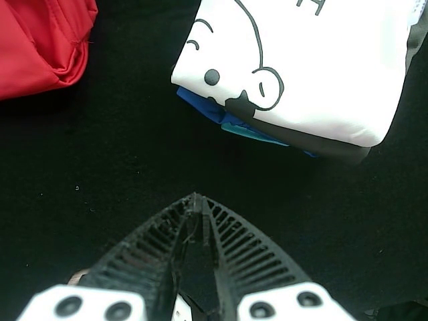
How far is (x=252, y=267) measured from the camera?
9.2cm

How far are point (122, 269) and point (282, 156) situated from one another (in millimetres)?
219

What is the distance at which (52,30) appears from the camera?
0.735ft

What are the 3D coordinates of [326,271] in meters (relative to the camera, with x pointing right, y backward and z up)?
(0.116, -0.307, -0.115)

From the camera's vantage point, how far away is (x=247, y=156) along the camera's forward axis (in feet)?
0.919

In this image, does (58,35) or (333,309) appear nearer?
(333,309)

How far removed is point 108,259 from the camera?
9.4 cm

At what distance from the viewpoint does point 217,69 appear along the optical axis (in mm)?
199

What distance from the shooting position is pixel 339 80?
0.659 feet

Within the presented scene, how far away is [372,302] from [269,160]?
190 millimetres

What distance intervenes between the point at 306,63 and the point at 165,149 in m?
0.135

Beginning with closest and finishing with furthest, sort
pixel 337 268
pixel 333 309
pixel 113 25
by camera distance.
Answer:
pixel 333 309
pixel 113 25
pixel 337 268

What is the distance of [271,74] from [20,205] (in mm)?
231

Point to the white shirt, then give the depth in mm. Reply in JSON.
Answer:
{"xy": [301, 68], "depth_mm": 201}

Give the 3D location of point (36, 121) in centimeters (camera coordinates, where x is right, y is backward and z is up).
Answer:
(-14.4, -25.3, 2.9)

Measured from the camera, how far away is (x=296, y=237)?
11.73 inches

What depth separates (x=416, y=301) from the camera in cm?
32.4

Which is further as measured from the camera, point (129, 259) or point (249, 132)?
point (249, 132)
